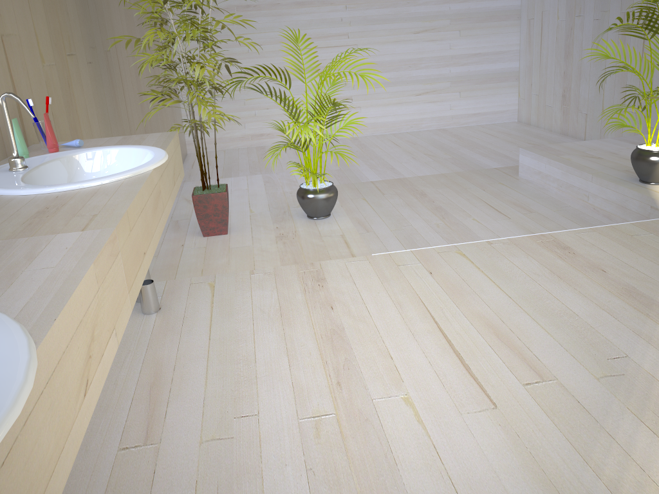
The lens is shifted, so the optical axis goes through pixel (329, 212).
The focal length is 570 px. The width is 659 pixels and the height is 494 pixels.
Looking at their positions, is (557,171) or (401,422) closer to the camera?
(401,422)

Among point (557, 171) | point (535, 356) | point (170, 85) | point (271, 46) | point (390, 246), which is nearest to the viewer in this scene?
point (535, 356)

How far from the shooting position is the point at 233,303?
249 cm

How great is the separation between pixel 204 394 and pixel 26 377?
1360 millimetres

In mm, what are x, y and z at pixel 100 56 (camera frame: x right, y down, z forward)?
(-1341, -918, 3340)

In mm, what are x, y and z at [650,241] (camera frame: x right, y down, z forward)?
(1593, 142, 2823)

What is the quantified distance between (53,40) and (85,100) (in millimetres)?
454

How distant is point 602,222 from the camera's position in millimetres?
3888

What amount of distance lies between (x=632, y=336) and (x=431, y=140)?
5257mm

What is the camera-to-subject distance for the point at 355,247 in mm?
3032

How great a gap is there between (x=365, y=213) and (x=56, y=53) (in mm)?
2519

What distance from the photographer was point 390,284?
8.40ft

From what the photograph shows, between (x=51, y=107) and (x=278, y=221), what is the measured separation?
1523 mm

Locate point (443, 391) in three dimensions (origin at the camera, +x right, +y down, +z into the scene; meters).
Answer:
(0.36, 0.56, 1.79)

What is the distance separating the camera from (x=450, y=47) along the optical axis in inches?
298

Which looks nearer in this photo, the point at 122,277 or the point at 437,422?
the point at 122,277

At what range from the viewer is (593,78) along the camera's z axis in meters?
6.17

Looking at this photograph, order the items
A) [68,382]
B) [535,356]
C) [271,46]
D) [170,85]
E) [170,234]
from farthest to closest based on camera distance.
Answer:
1. [271,46]
2. [170,234]
3. [170,85]
4. [535,356]
5. [68,382]

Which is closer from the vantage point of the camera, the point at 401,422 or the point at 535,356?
the point at 401,422

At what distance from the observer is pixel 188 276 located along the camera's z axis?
9.21 ft

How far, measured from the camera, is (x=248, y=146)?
296 inches

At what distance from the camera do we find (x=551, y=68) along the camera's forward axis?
6.99 metres

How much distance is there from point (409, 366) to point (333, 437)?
419mm
